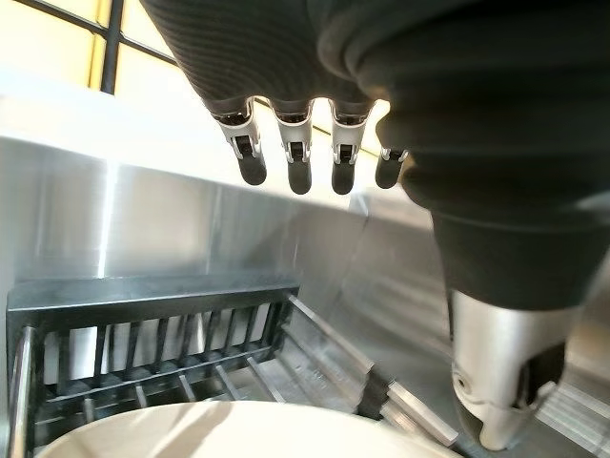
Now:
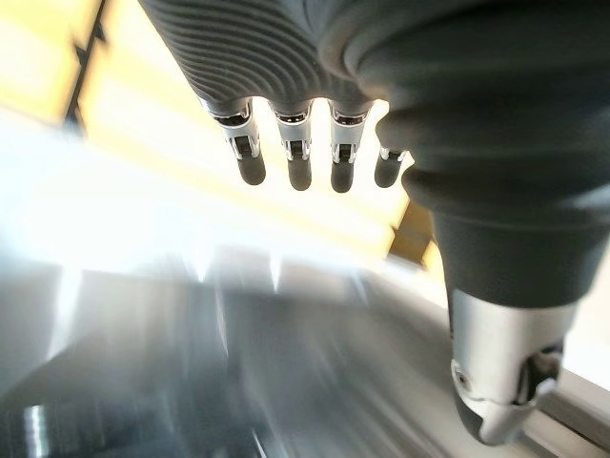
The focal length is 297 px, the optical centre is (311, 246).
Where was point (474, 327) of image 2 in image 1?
on the gripper
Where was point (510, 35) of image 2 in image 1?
on the gripper
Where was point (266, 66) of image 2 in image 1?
on the gripper
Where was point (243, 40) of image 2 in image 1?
on the gripper
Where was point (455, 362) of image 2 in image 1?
on the gripper
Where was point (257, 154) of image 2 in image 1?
on the gripper
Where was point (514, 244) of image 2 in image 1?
on the gripper
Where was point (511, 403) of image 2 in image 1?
on the gripper
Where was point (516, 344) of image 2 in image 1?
on the gripper
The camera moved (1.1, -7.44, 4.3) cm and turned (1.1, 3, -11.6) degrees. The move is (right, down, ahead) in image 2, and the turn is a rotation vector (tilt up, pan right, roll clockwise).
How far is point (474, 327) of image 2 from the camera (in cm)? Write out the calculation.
Match in image 1: it moves with the camera, so can't triangulate
Depth: about 6.9 cm
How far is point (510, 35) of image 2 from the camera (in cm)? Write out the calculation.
Match in image 1: it moves with the camera, so can't triangulate
Depth: about 4.1 cm
